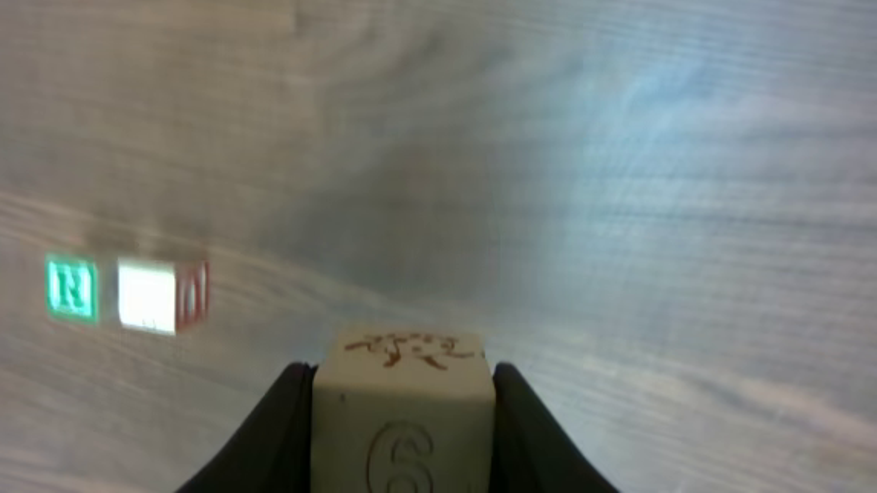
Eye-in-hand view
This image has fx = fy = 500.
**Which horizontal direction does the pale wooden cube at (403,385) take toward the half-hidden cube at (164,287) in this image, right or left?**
left

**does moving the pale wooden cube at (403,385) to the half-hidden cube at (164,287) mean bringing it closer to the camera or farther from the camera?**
farther

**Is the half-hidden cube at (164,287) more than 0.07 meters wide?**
no

